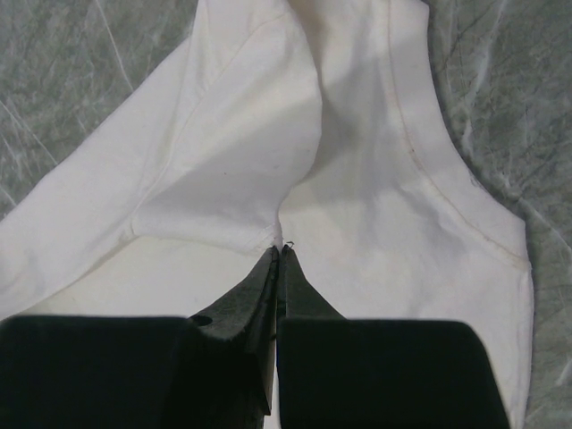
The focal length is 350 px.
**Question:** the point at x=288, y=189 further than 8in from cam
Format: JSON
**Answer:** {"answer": true}

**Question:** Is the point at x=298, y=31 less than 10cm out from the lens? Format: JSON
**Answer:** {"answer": false}

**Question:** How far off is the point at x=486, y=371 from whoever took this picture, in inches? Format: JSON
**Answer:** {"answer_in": 1.2}

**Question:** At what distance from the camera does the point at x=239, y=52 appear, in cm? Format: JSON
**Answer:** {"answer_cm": 22.0}

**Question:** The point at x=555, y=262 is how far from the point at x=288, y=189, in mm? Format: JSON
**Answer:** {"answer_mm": 176}

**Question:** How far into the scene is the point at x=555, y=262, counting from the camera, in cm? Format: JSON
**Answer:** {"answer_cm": 21.5}

